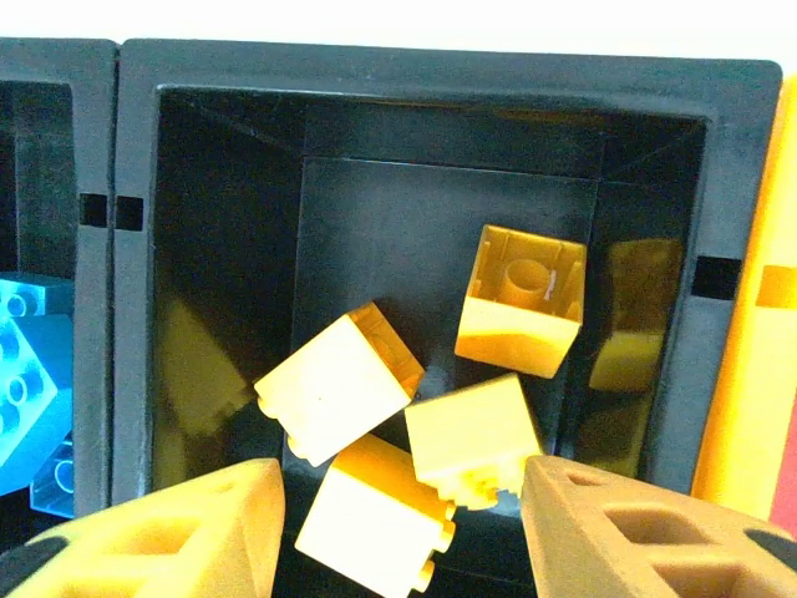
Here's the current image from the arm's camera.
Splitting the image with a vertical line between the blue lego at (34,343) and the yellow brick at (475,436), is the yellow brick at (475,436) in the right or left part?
right
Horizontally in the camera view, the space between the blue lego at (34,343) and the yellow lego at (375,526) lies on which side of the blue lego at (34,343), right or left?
right
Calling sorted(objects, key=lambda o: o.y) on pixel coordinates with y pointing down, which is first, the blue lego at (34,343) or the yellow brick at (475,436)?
the blue lego
